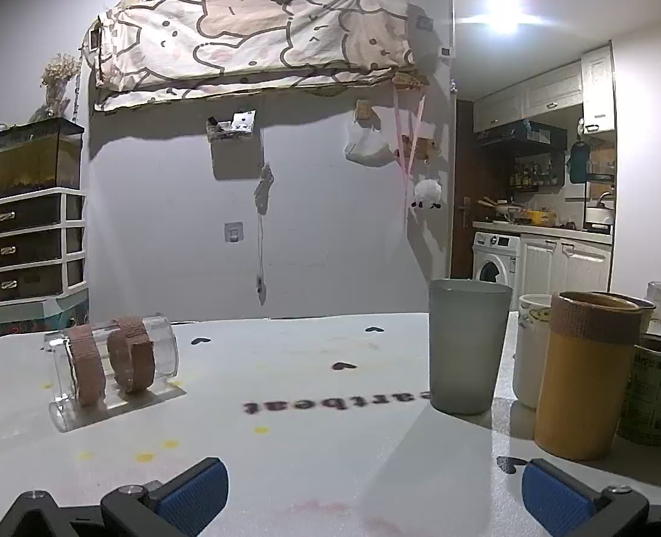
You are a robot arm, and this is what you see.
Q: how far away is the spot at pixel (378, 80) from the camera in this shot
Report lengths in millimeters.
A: 1263 mm
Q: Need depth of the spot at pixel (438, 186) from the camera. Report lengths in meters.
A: 1.326 m
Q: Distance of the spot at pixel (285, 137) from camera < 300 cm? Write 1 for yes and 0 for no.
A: 1
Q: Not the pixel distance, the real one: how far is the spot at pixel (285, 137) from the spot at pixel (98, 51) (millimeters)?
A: 671 mm
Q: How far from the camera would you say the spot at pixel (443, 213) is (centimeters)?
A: 137.6 cm
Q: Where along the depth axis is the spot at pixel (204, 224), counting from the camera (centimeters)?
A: 127.8 cm
